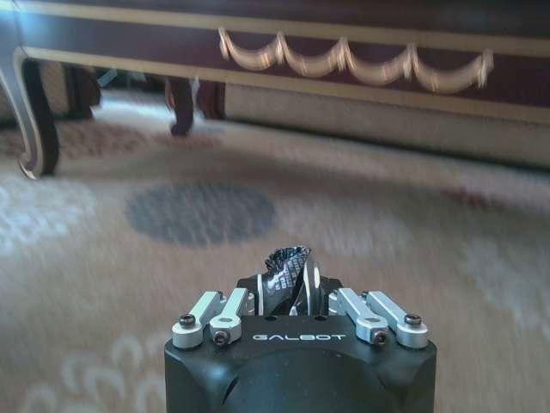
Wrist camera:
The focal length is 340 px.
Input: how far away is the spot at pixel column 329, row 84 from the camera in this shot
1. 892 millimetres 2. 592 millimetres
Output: 2. 592 millimetres
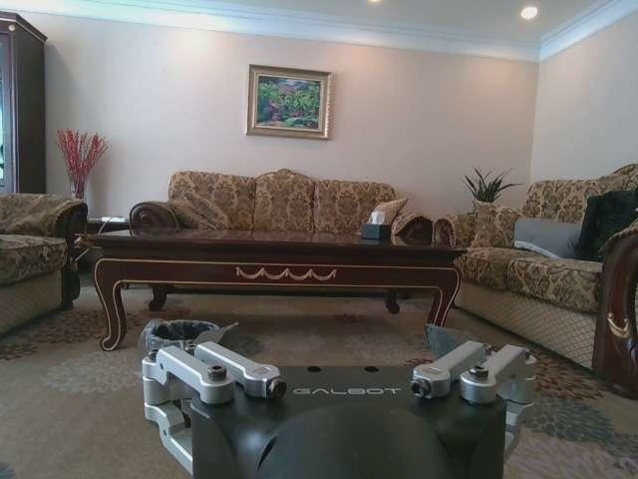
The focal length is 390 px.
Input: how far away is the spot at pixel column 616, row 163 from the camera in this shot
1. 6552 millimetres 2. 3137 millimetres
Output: 2. 3137 millimetres
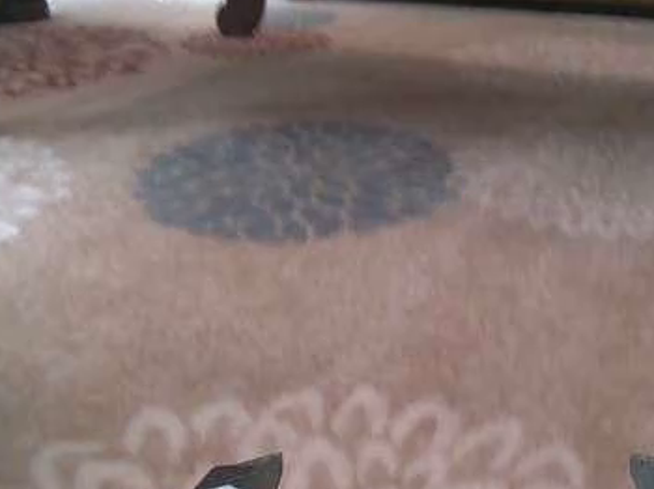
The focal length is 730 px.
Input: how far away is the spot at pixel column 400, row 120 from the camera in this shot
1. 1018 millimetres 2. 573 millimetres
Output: 1. 1018 millimetres
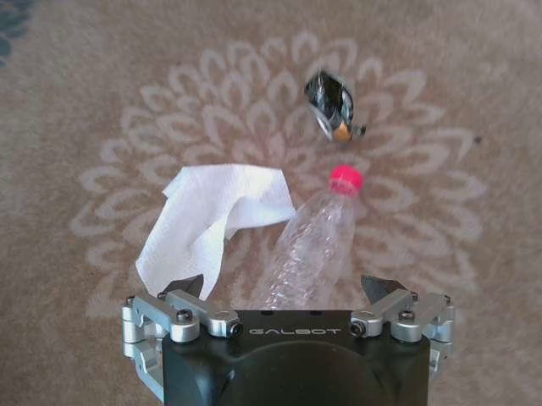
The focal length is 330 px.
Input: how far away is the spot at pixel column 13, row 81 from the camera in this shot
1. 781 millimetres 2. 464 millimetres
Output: 2. 464 millimetres
